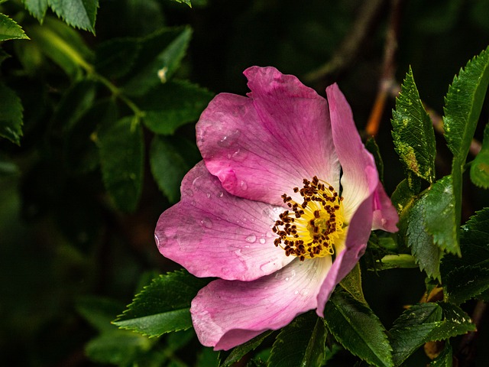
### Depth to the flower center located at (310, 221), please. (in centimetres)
18 cm

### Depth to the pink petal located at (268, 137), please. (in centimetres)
17 cm

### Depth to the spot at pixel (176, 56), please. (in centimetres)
21 cm

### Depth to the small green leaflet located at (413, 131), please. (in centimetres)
16 cm

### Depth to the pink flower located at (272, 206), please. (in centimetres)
18 cm

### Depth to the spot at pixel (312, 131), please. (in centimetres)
17 cm

